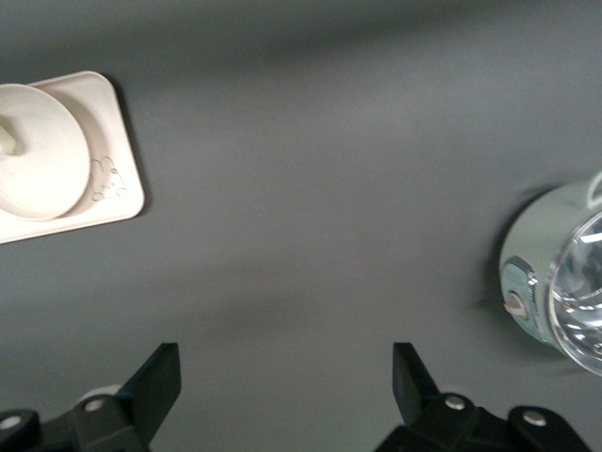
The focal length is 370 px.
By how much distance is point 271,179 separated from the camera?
55.7 centimetres

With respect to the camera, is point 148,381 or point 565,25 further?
point 565,25

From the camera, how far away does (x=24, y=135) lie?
0.558 meters

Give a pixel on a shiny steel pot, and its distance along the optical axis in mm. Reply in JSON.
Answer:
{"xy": [564, 283], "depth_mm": 548}

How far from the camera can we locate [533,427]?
0.092m

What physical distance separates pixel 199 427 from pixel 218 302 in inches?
9.83

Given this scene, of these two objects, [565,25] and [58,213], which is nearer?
[565,25]

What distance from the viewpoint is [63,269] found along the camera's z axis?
23.75 inches

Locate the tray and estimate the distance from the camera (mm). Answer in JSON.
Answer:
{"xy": [114, 188], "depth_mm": 569}

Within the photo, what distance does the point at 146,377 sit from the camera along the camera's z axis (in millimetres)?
125

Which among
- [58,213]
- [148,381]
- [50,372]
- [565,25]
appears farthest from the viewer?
[50,372]

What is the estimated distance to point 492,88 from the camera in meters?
0.517

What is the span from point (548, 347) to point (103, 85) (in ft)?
2.669

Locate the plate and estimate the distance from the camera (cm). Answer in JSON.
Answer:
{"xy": [38, 155], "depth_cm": 56.4}

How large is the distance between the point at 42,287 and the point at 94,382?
191mm

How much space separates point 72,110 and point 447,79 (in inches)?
21.92

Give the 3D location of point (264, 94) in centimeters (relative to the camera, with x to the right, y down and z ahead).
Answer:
(-5.7, -19.4, 53.1)

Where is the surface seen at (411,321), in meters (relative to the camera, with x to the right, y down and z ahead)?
(0.177, 0.155, 0.597)

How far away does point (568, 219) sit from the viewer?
445 mm

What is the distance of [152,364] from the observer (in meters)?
0.132

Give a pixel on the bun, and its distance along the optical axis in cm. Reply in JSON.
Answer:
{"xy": [5, 141], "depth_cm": 55.6}
